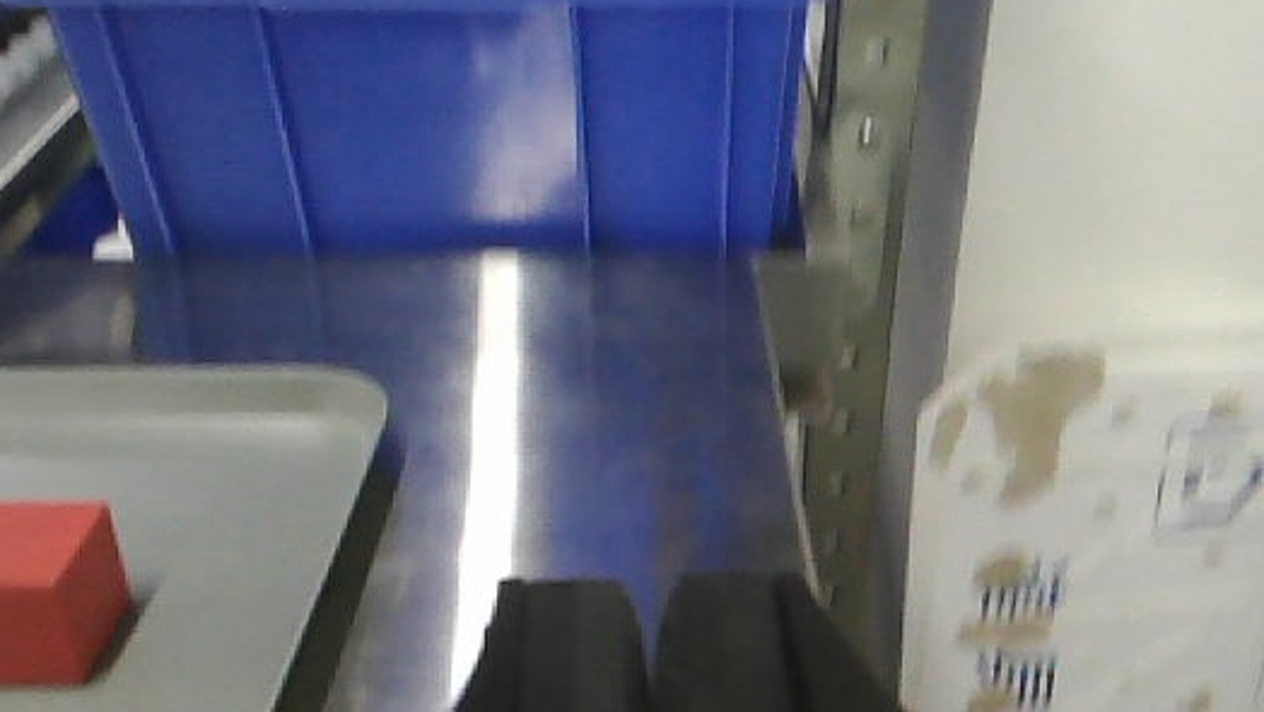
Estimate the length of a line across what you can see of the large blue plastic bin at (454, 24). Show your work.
Physical size ≈ 31.6 cm
Edge pixels: (56, 24), (804, 24)
Size in pixels = 804 − 56 = 748 px
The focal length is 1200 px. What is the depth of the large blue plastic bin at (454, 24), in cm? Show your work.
Distance = focal length × physical size ÷ size in pixels = 1200 × 31.6 ÷ 748 = 50.7 cm
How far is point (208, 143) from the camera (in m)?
0.55
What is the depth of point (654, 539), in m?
0.38
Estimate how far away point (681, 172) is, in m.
0.55
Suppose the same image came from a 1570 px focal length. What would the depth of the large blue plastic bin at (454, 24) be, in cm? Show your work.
Distance = focal length × physical size ÷ size in pixels = 1570 × 31.6 ÷ 748 = 66.3 cm
